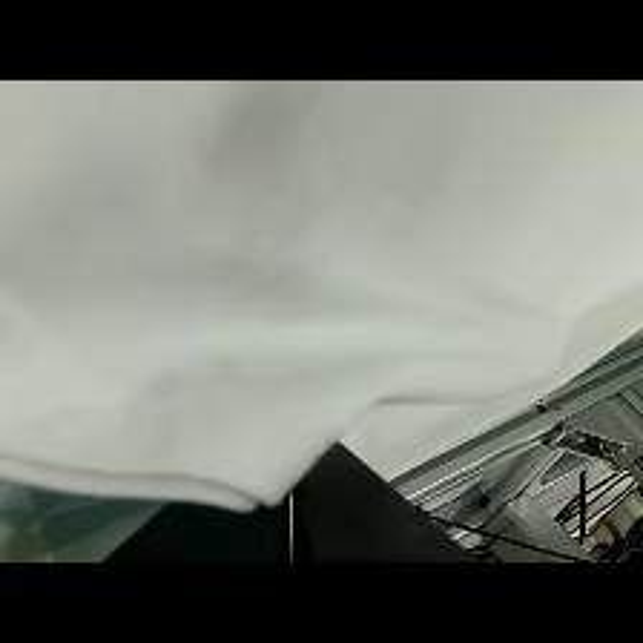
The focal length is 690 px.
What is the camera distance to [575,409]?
1.022 ft

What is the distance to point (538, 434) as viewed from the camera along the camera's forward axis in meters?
0.302

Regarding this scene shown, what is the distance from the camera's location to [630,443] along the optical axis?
313 millimetres

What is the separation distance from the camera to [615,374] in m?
0.331

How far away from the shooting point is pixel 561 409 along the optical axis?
0.310 metres

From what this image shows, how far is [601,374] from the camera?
328 millimetres

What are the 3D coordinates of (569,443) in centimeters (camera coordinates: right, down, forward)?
(12.3, 5.1, 31.4)

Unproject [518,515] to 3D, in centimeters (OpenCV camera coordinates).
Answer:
(12.8, 10.7, 40.2)

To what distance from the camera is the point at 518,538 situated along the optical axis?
1.349 feet

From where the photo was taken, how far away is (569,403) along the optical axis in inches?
12.30

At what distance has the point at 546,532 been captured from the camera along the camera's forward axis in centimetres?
40.3
